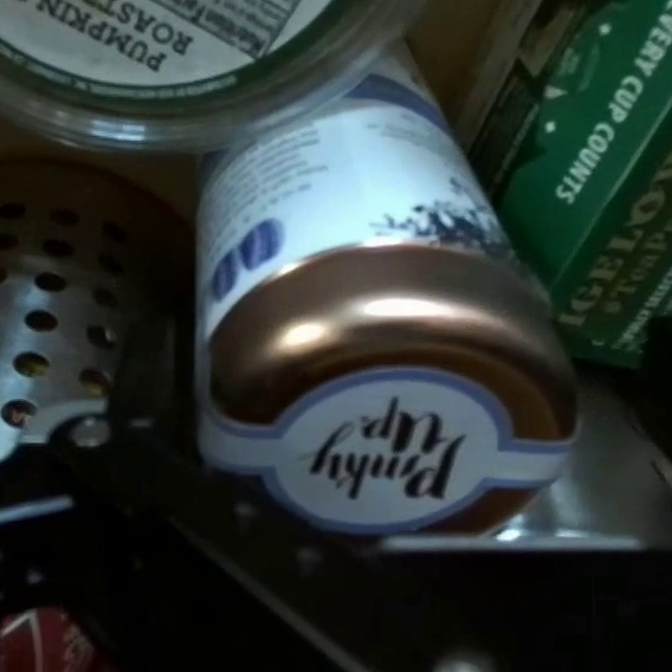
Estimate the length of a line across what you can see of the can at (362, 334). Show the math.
Real span: about 6.3 cm
Endpoints: (198, 429), (510, 250)
Span in pixels = sqrt((510 - 198)^2 + (429 - 250)^2) = 360 px
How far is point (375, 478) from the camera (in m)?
0.150
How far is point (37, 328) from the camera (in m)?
0.209
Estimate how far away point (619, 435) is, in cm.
20.7
